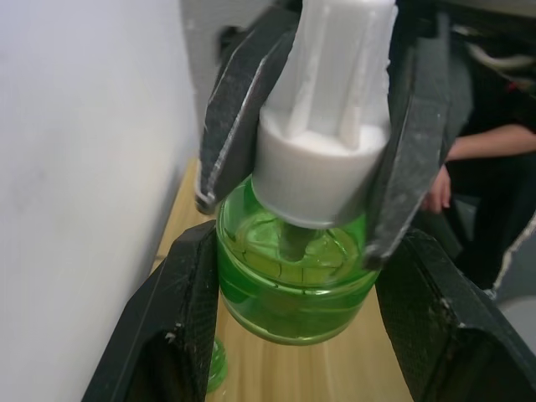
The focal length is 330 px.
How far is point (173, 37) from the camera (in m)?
0.523
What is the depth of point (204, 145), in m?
0.062
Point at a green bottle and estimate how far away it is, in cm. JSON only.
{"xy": [292, 284], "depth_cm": 7.0}
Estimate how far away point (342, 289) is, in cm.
7.1
